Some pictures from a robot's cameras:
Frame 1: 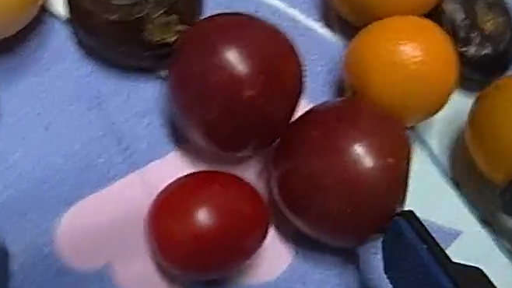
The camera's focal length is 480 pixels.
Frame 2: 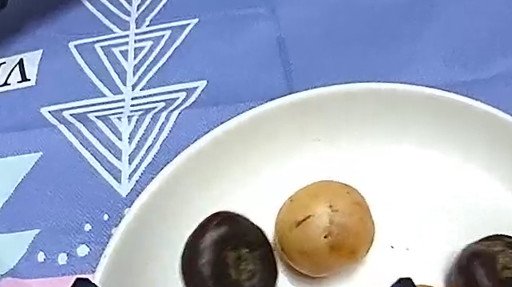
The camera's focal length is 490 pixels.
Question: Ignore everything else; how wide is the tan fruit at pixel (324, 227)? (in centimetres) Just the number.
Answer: 4

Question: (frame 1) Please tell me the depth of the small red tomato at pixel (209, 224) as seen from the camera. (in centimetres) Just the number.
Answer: 11

